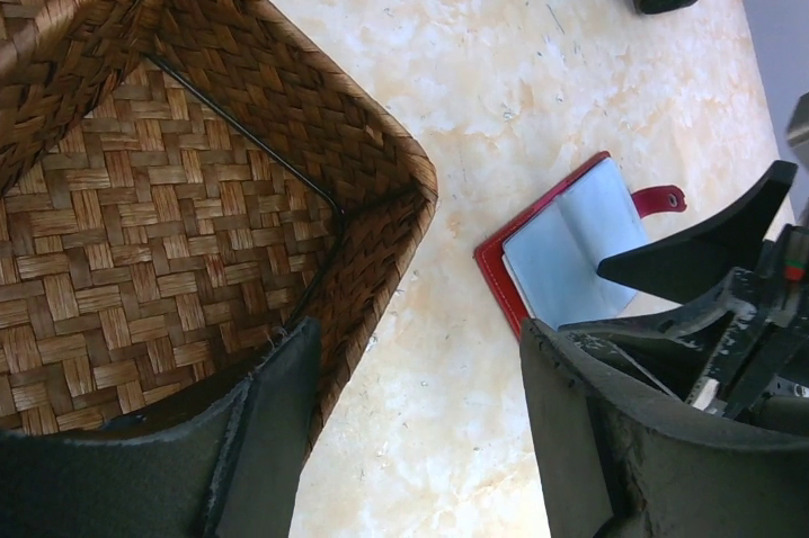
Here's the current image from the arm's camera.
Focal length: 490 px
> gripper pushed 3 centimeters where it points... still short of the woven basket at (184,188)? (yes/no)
Yes
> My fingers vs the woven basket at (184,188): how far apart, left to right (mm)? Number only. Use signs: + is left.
94
